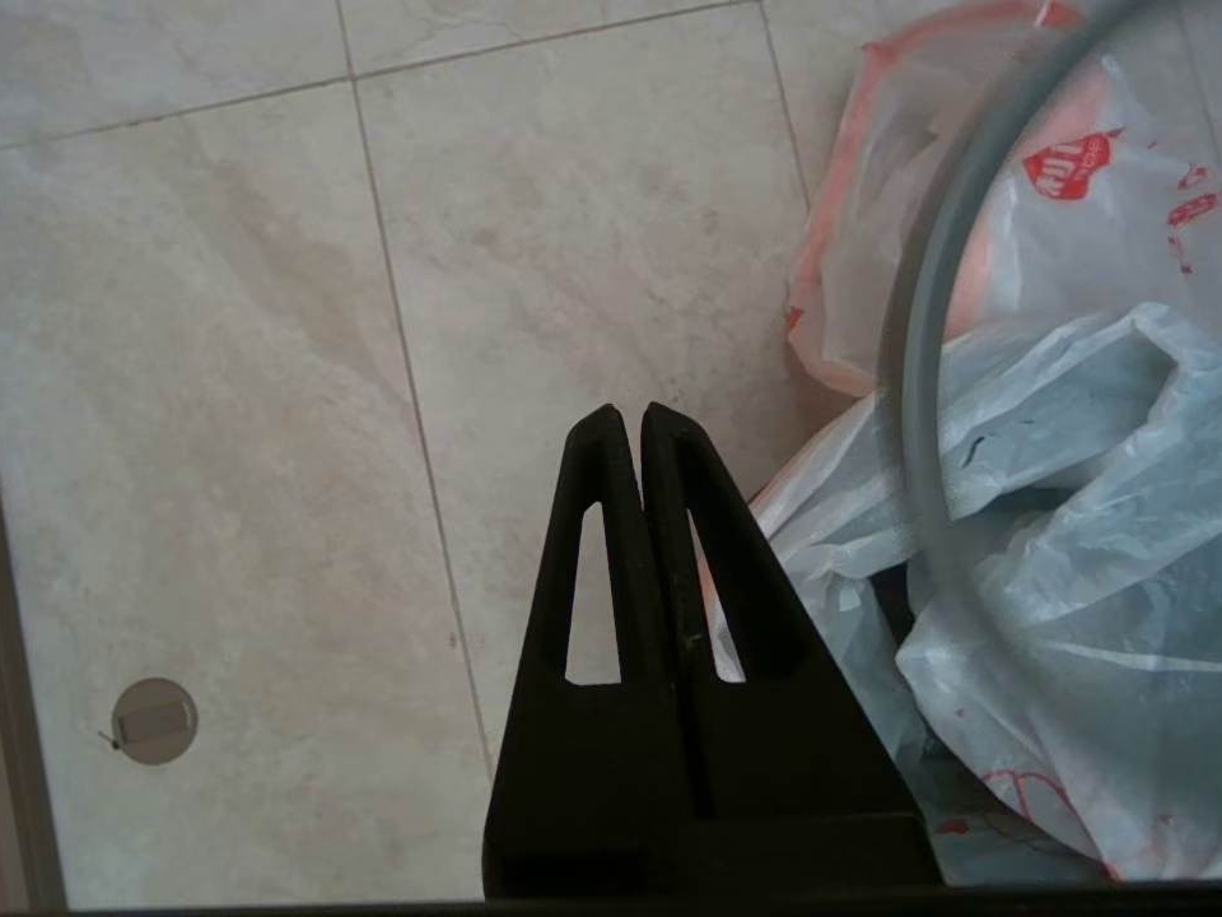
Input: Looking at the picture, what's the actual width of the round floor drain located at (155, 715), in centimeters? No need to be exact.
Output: 6
